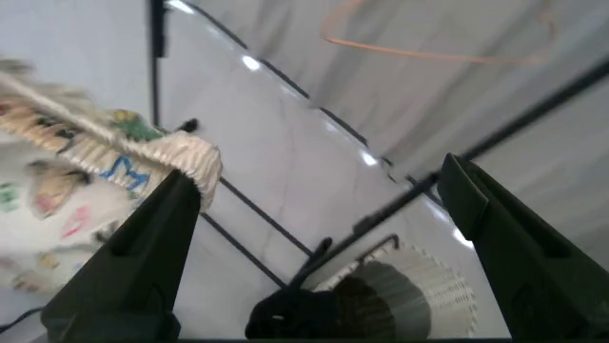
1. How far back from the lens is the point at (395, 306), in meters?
Estimated at 1.026 m.
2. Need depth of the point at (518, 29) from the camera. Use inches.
Maybe 37.7 in.
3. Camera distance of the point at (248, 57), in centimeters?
The point at (248, 57) sits about 158.1 cm away.
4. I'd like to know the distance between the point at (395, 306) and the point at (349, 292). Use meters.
roughly 0.158 m
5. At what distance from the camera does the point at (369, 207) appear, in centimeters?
Depth: 141.9 cm.
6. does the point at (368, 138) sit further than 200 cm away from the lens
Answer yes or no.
No
